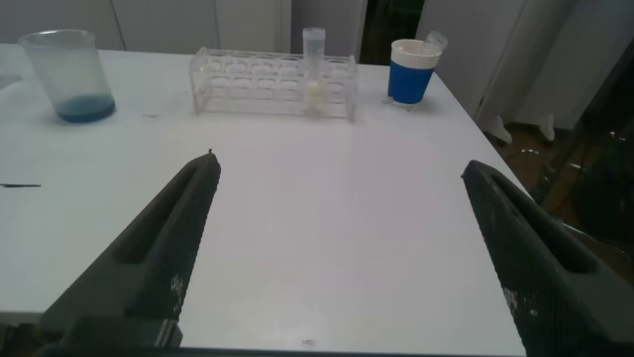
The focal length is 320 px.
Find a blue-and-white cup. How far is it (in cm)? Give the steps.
Location: (414, 54)
Endpoints: (412, 103), (417, 39)
Size in the image = sqrt((417 - 412)^2 + (103 - 39)^2) = 64 px
Physical size: about 10.2 cm
Distance = focal length * physical size / size in the image = 320 * 10.2 / 64 = 51.0 cm
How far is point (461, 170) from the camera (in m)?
0.412
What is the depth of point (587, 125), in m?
0.938
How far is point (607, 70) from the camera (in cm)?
166.7
